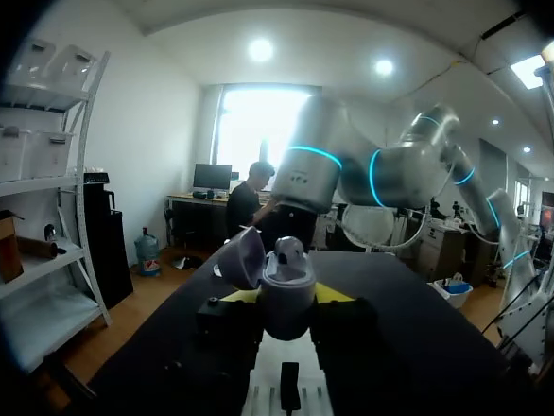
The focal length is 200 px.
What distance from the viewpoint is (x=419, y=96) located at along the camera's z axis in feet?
6.895

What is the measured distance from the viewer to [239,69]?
2.250 metres

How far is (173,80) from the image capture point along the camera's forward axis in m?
1.945

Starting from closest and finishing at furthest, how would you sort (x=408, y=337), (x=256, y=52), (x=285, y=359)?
(x=285, y=359) < (x=408, y=337) < (x=256, y=52)

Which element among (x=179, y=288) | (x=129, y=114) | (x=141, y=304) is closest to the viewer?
(x=179, y=288)

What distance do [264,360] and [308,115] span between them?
378 mm

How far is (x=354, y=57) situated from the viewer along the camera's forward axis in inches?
67.89

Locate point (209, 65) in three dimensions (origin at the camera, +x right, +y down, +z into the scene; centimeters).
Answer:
(-94.6, -193.0, 209.0)

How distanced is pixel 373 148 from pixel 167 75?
2.666 meters

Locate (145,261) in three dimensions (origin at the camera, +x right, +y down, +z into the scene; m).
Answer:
(-1.284, 0.514, 1.574)

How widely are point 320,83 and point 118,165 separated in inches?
110.66

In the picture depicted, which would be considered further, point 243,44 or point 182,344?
point 243,44

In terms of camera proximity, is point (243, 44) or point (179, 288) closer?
point (179, 288)

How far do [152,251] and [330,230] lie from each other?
1.758 m

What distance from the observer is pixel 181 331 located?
0.863ft

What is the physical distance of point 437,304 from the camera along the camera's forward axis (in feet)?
1.074

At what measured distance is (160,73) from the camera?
1.655 m

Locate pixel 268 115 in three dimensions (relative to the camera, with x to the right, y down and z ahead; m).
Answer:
(-0.132, -1.387, 2.775)

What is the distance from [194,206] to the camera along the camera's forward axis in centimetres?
268.4

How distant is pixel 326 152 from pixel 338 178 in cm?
6.1

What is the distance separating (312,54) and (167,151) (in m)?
2.161

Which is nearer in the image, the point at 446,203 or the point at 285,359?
the point at 285,359

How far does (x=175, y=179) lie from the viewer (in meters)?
2.473
